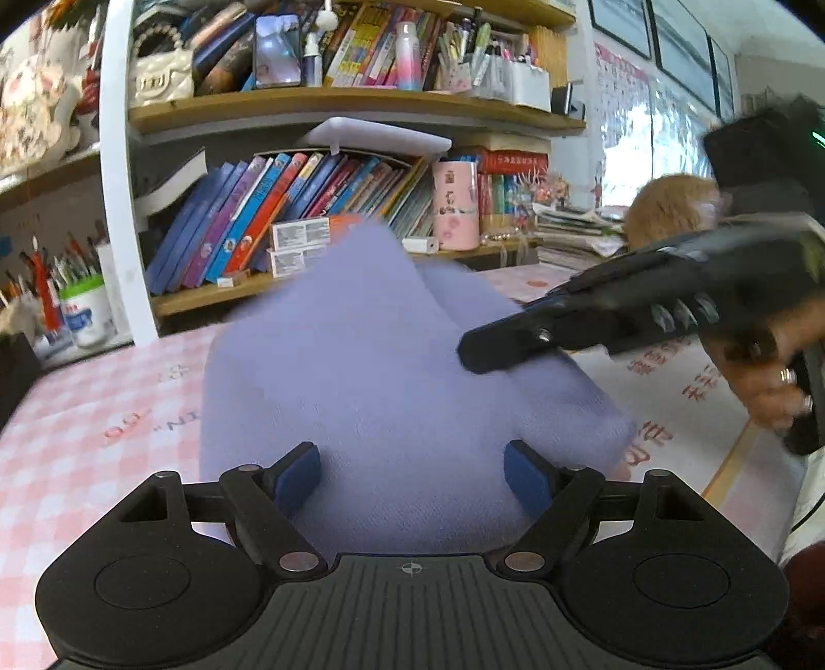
Which is farther from the spot the photo was taken from, the pink checked tablecloth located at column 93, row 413 or the pen pot?
1: the pink checked tablecloth
2: the pen pot
2

How wide is the pink cup, for grasping purposes?
1: 0.053 metres
2: 0.035 metres
3: 0.081 metres
3

